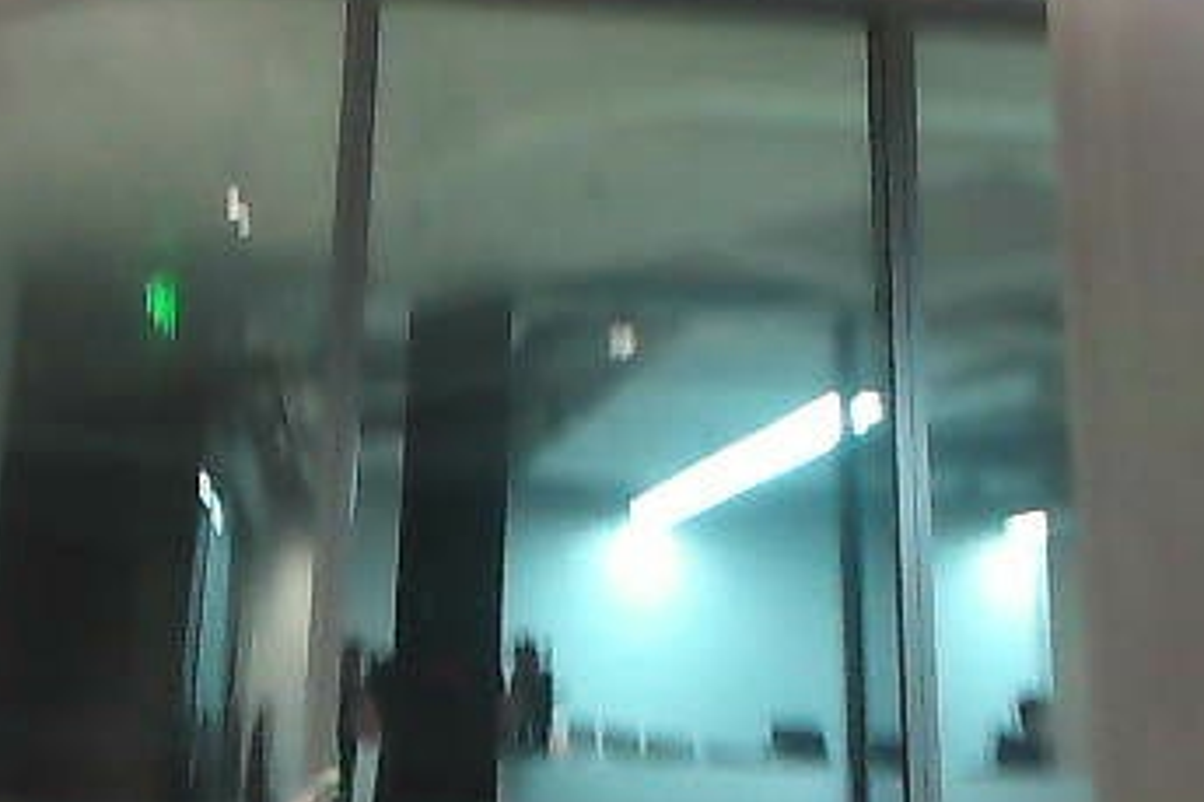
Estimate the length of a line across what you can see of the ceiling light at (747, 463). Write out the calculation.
True size ≈ 42.0 cm
Endpoints: (632, 521), (842, 416)
Size in pixels = √((842 − 632)² + (521 − 416)²) = 235 px
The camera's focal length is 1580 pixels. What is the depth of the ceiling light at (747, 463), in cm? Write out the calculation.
Distance from the camera = focal length × true size / size in pixels = 1580 × 42.0 / 235 = 282.4 cm
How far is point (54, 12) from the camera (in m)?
2.91
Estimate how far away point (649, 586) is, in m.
2.73
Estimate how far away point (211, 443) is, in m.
2.78
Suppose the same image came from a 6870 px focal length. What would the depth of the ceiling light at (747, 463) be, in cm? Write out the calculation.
Distance from the camera = focal length × true size / size in pixels = 6870 × 42.0 / 235 = 1227.8 cm
